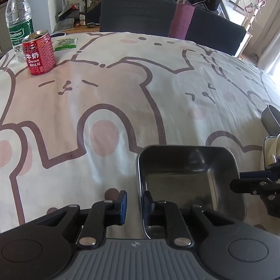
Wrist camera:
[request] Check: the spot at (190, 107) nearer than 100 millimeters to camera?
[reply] No
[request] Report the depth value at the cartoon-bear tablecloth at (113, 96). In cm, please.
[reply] About 27.2 centimeters
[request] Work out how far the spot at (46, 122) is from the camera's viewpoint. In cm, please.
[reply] About 22.5 centimeters
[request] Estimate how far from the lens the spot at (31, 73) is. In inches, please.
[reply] About 10.8 inches
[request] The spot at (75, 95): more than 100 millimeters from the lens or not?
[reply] Yes
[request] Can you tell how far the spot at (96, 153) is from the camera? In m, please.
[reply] About 0.213 meters
